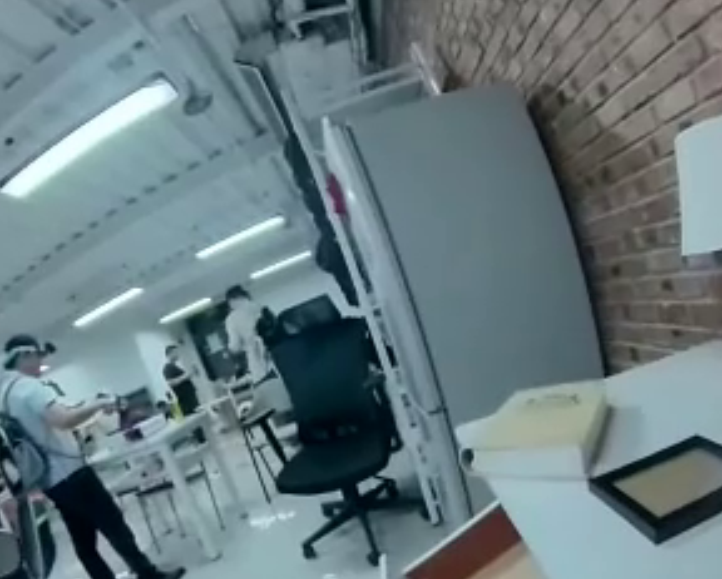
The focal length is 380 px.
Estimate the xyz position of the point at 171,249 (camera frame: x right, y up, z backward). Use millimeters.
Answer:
(-2152, 556, -4210)

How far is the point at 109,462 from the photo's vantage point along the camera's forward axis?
1664 mm

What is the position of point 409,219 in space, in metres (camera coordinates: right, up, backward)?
(0.129, 0.187, -1.049)

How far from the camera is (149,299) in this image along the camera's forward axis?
163.77 inches

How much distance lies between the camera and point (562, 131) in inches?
41.67

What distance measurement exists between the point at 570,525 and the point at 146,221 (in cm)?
434.1

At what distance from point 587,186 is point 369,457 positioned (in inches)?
47.40

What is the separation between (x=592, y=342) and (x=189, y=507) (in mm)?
1985

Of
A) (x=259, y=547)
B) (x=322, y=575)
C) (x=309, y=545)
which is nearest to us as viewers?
(x=322, y=575)

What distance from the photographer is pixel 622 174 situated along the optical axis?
0.876 meters

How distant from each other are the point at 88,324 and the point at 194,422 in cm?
316.0

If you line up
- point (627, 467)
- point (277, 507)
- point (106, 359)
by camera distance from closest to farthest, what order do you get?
point (627, 467), point (277, 507), point (106, 359)

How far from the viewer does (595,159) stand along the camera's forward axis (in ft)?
3.152

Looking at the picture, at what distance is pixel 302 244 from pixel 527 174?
346.9 centimetres

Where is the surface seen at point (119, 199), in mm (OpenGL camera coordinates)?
(-2209, 975, -3289)

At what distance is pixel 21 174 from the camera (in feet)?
5.754

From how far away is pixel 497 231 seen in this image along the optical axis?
1053mm

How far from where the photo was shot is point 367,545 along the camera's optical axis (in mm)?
1450

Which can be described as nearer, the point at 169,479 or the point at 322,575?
the point at 322,575

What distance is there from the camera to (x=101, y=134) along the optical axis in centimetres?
191.5

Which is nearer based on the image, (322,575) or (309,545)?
(322,575)

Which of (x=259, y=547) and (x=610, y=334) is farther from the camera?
(x=259, y=547)

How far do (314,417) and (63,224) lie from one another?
3.149 m
